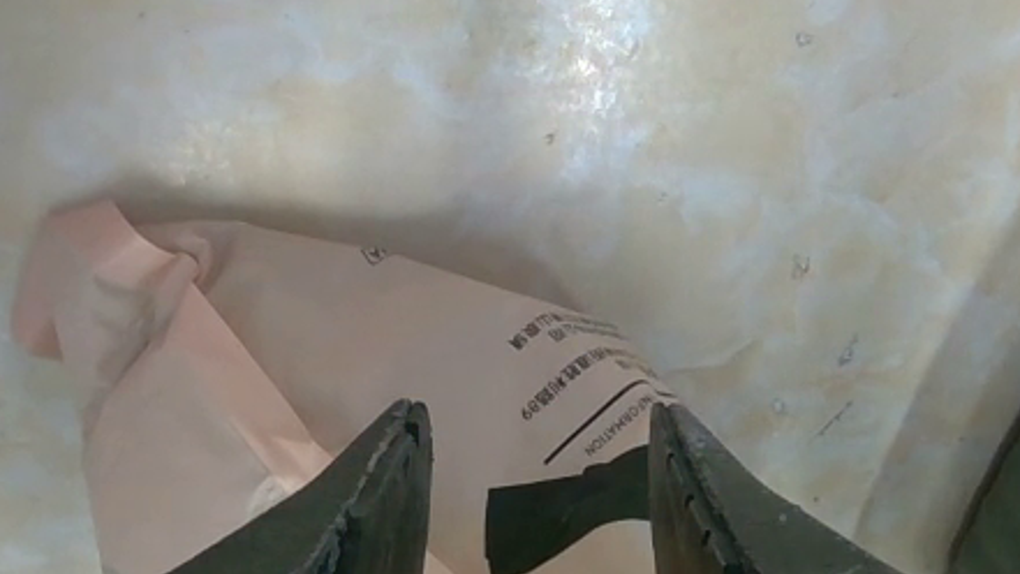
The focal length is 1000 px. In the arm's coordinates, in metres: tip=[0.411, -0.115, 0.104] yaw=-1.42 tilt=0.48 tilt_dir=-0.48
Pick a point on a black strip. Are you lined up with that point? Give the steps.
Black strip: at (586, 422)
Where the gripper would land: (423, 210)
Error right in the image ≈ 0.016 m
Error up in the image ≈ -0.016 m
Image right, in the arm's axes = (cos(yaw), sin(yaw)) = (cos(-1.42), sin(-1.42)) = (0.150, -0.989)
Image up, in the arm's axes = (-sin(yaw), cos(yaw)) = (0.989, 0.150)
Move = error right · image right + error up · image up = 0.016 · (0.150, -0.989) + (-0.016) · (0.989, 0.150) = (-0.013, -0.018) m
Goal = tip + move = (0.411, -0.115) + (-0.013, -0.018) = (0.398, -0.133) m
Length of the move = √((-0.013)² + (-0.018)²) = 0.022 m
Lined up (within 0.02 m)? 0.022 ≥ 0.02, so no
